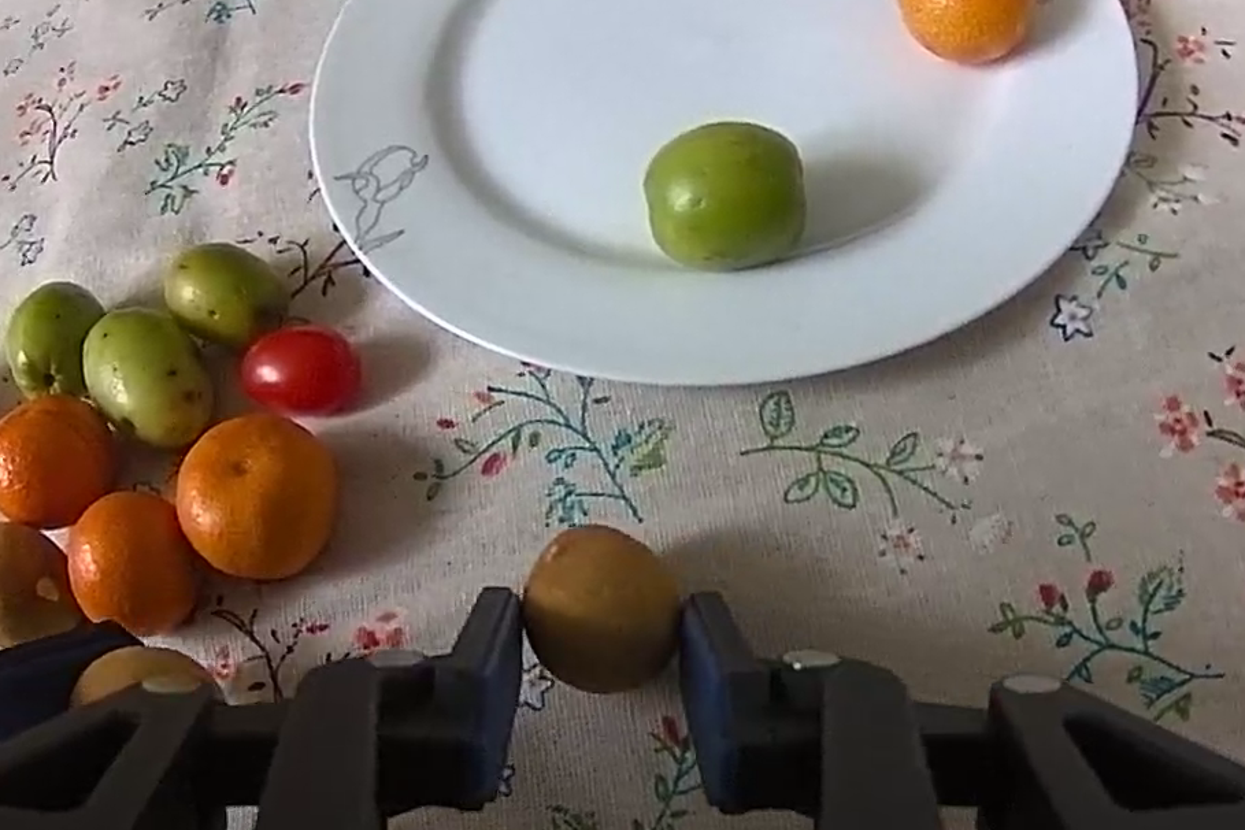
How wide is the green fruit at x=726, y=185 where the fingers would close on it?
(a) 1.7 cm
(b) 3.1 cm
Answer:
b
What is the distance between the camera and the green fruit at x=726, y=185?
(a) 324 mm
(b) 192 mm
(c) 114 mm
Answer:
b
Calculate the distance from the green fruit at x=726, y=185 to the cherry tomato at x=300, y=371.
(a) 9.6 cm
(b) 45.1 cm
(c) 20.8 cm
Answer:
a
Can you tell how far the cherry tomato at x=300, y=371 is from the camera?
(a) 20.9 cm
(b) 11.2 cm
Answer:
a
